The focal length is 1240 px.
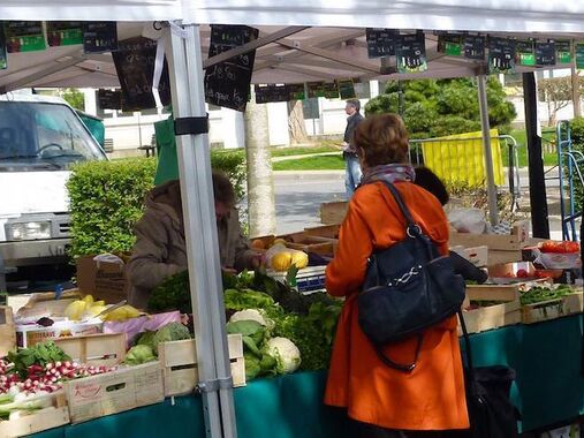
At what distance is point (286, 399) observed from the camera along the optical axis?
4774 mm

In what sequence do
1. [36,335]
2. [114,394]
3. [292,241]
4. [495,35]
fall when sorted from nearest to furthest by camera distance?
[114,394], [36,335], [495,35], [292,241]

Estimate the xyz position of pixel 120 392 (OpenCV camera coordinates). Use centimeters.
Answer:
(-59, 59, 422)

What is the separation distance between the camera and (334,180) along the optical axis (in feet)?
92.6

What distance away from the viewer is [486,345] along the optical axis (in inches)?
216

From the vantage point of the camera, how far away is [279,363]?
4749mm

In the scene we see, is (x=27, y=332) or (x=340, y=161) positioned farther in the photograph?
(x=340, y=161)

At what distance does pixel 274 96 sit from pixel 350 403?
4.95m

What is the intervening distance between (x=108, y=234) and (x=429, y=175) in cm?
664

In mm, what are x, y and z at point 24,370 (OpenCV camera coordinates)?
(-963, 546, 4436)

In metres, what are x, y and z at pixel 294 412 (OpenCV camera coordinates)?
(0.01, 0.74, 4.79)

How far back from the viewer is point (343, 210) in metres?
9.14

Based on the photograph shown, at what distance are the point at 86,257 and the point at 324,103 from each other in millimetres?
35604

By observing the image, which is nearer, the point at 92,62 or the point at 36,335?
the point at 36,335

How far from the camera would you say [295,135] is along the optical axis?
4027cm

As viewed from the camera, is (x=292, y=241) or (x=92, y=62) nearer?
(x=92, y=62)

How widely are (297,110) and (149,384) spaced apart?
34.8 meters

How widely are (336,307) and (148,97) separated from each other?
201 centimetres

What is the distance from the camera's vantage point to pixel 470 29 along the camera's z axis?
5.02 metres

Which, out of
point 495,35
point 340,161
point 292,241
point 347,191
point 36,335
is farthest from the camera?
point 340,161

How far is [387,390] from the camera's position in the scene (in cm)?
438

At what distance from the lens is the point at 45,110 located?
42.7ft

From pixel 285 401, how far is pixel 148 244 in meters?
1.51
